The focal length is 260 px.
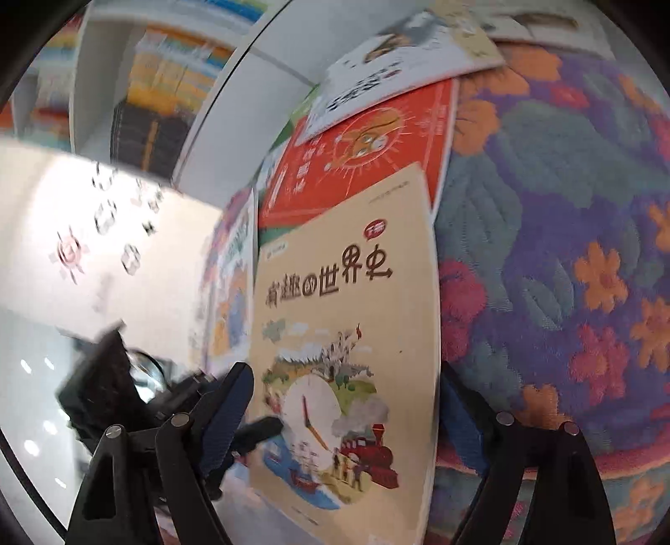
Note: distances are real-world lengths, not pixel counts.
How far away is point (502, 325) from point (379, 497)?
0.10m

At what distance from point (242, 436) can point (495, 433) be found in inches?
5.81

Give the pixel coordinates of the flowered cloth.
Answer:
(565, 251)

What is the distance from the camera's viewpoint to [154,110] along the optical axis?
1.197 ft

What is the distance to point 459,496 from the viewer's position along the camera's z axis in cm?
7.8

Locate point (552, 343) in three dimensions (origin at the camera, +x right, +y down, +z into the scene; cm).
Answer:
(8.1, 1.8, 7.2)

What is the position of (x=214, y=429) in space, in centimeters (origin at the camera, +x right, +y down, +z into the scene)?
(-4.1, 4.4, 7.0)

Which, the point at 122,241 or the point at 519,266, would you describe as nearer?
the point at 519,266

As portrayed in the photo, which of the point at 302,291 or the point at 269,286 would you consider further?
the point at 269,286

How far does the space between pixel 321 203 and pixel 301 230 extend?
1.08 inches

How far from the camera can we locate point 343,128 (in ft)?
0.67

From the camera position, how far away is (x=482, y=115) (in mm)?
112

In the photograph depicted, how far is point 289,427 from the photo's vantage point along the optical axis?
0.16 m

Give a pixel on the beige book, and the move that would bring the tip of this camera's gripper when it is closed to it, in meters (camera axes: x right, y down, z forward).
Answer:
(344, 335), offset (0.002, -0.015, 0.013)

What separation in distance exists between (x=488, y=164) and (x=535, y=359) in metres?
0.10

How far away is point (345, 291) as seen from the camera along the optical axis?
0.15 meters

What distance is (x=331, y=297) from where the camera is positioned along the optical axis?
0.16m

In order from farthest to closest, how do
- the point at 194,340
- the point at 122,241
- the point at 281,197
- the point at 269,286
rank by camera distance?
the point at 122,241, the point at 194,340, the point at 281,197, the point at 269,286

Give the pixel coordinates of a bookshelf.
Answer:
(159,97)

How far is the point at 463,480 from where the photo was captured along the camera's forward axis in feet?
0.26
